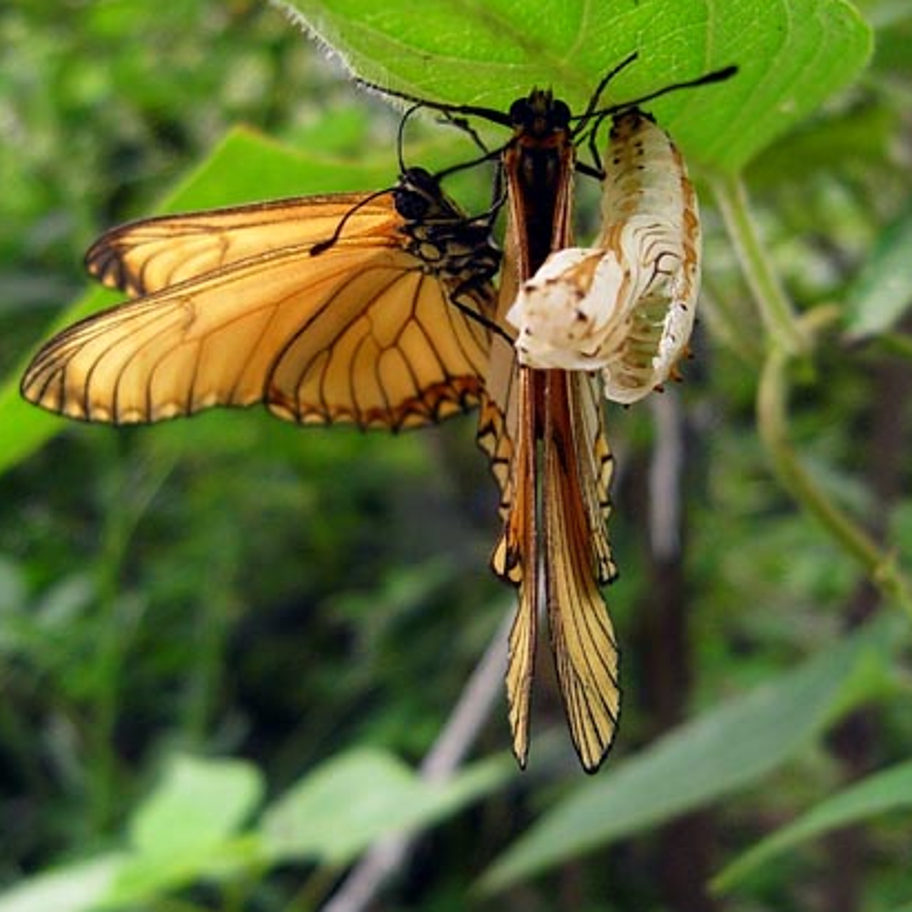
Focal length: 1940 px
I want to know how far the empty chrysalis shell is from the camera. Give it in millimeters. Just the number. 144
I want to know how far point column 194, row 254 is from the camera. Give it in millimeters. Just the number. 177
I want to know how far point column 393, row 12 is from the camera. Give it in millimeters. Just the number. 135
I want to know how far point column 637, row 103 is from the camera. Give it in millimeters. Just the number. 152
I want to know how far point column 309, row 176 is from the camera. Give it in millimeters. Just the number. 181
